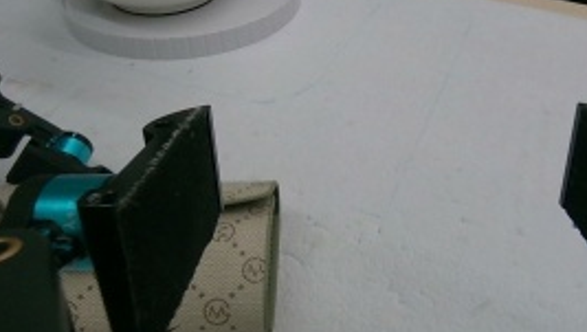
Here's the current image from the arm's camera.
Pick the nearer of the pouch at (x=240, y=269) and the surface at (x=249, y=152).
pouch at (x=240, y=269)
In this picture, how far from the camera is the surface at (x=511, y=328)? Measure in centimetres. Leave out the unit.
16.4
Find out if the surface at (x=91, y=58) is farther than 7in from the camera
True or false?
True
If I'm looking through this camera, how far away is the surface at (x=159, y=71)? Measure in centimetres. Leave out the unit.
30.0
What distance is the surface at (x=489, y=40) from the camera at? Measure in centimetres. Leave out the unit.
31.4
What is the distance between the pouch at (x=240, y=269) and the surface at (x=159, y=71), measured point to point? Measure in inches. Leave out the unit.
6.8
